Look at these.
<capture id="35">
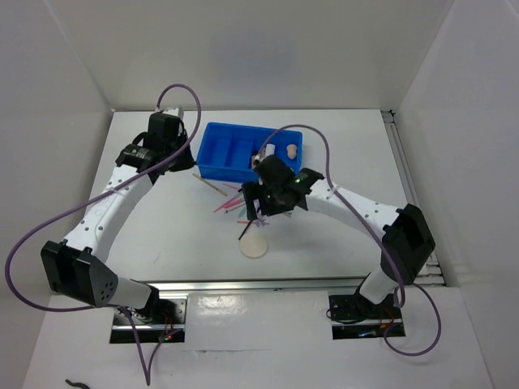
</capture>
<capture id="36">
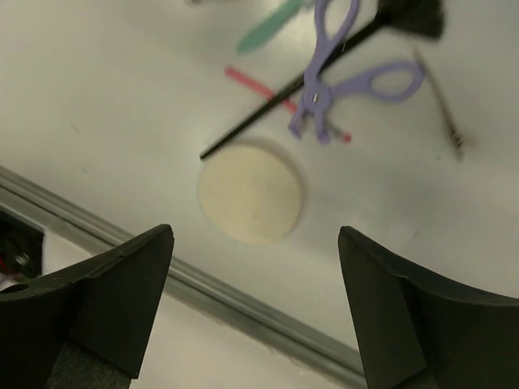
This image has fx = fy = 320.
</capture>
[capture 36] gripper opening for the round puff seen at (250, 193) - 9cm
